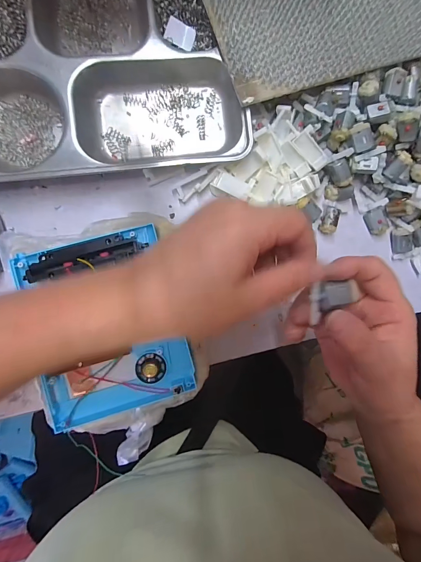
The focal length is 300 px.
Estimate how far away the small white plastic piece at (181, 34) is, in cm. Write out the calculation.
Opposite edges: (165, 26), (194, 43)
True size ≈ 3.4 cm
Size in pixels = √((194 - 165)² + (43 - 26)²) = 34 px
Depth = focal length · true size / size in pixels = 300 · 3.4 / 34 = 30.0 cm
